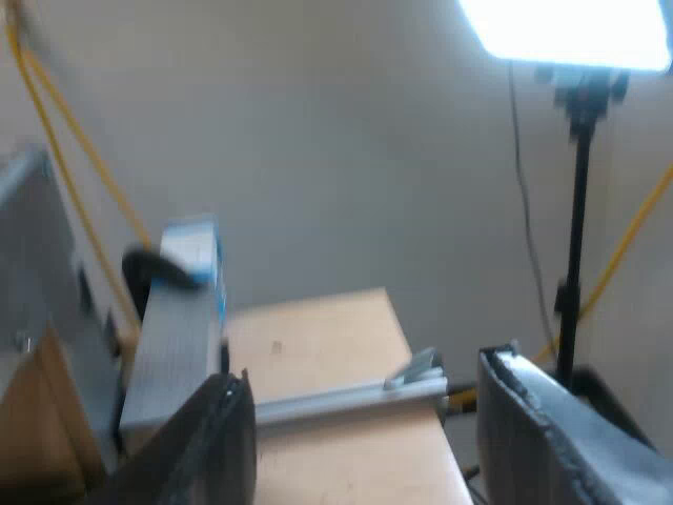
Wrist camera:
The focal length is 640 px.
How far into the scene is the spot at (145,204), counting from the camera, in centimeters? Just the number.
118.7
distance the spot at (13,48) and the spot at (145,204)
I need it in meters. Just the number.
0.325
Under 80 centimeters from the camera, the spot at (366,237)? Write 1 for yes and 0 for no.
0
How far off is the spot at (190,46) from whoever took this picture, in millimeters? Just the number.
1073
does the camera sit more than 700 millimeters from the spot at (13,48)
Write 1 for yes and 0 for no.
1
